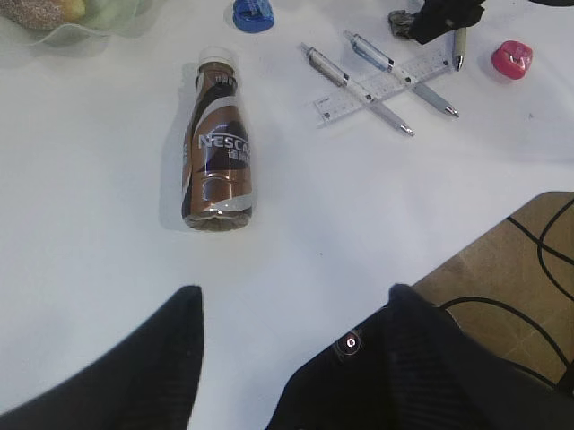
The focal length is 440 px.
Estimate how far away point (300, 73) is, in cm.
45.5
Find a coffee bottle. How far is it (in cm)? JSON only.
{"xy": [218, 199], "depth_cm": 34.5}
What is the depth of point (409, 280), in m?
0.411
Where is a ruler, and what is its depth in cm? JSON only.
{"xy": [335, 107], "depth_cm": 44.3}
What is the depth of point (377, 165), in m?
0.439
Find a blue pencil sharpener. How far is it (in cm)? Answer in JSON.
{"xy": [254, 17], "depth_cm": 44.7}
